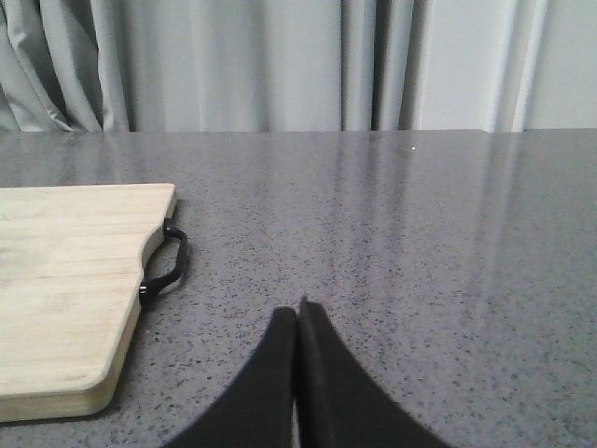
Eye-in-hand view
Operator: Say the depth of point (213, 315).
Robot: Looks like 10.9 inches.
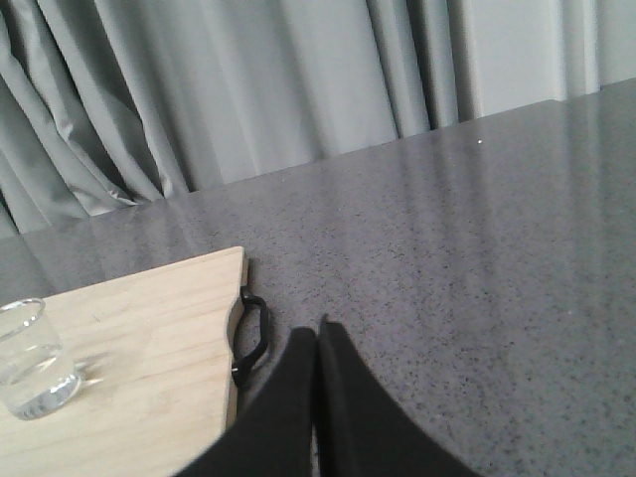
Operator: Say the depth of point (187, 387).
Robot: Looks like 11.6 inches.
